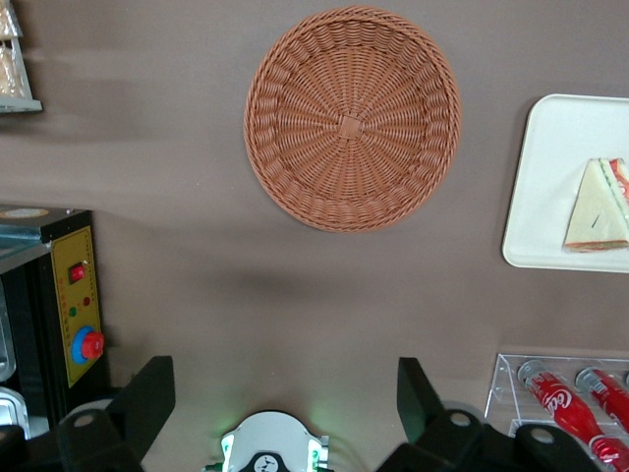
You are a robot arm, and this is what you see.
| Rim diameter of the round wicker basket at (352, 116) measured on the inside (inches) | 10.9 |
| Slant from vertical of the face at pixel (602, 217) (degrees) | 9 |
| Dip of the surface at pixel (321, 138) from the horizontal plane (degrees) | 0 |
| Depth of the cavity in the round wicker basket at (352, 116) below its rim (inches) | 1.8 |
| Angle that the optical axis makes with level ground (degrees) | 75 |
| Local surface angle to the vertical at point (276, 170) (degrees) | 38 |
